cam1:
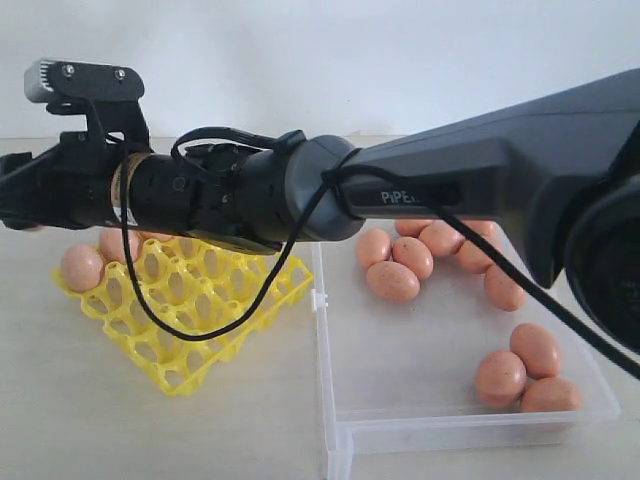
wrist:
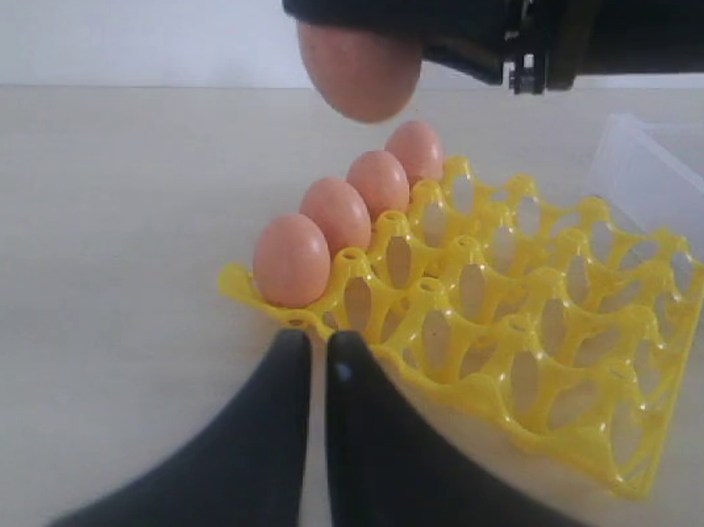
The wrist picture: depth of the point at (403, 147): 36.8 cm
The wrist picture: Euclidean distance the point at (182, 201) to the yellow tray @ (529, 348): 23.6 cm
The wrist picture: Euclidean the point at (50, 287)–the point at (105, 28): 28.5 cm
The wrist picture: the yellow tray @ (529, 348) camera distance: 27.5 cm
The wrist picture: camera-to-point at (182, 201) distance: 40.7 cm
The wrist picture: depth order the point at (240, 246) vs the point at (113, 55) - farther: the point at (113, 55)
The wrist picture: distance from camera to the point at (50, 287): 33.3 cm
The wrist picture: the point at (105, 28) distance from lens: 52.3 cm
